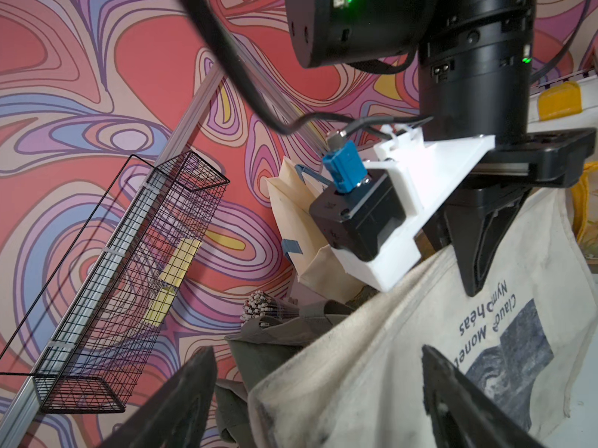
From the end effector fingertips to the canvas bag seen at 524,333 it is 204 mm.
